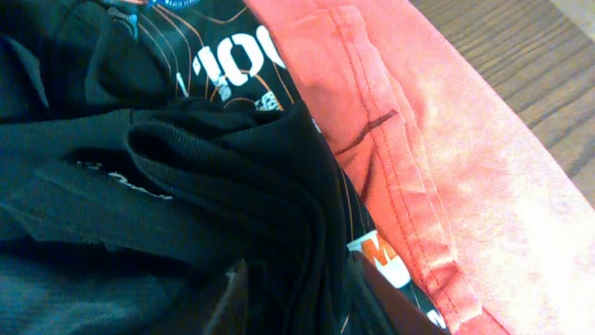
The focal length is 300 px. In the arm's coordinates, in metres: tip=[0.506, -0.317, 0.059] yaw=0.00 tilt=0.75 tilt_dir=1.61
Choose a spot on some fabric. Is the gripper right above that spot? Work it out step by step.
Fabric: at (482, 213)
Spot straight below the gripper: (298, 273)
Gap right in the picture ≈ 0.097 m
Gap up in the picture ≈ 0.030 m
Picture right, in the arm's axes = (cos(yaw), sin(yaw)) = (cos(0.00), sin(0.00)) = (1.000, 0.000)
Picture up, in the arm's axes = (-sin(yaw), cos(yaw)) = (0.000, 1.000)
Move = gap right × picture right + gap up × picture up = 0.097 × (1.000, 0.000) + 0.030 × (0.000, 1.000) = (0.097, 0.030) m
Target = tip + move = (0.506, -0.317) + (0.097, 0.030) = (0.603, -0.287) m
Distance to move = √(0.097² + 0.030²) = 0.102 m
Lined up (within 0.02 m)? 0.102 ≥ 0.02, so no
